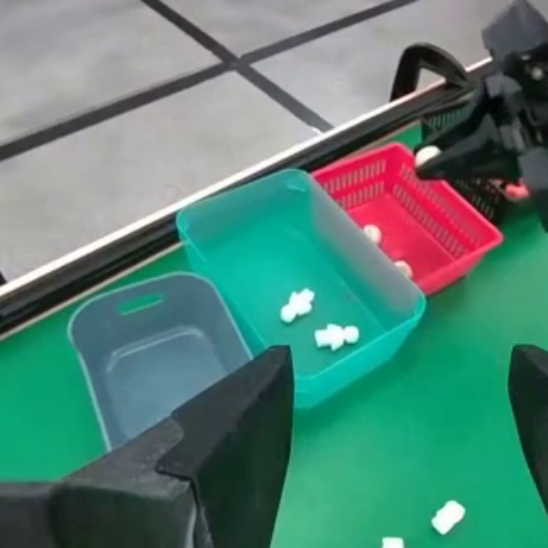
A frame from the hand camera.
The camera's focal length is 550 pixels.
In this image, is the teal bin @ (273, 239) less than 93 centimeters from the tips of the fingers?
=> yes
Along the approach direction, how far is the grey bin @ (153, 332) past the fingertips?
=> 29.2 centimeters
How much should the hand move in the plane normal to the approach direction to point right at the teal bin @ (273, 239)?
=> 8.6 centimeters to the left / 8.7 centimeters down
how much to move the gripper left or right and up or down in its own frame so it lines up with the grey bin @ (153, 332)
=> 16.7 centimeters to the left / 13.1 centimeters down
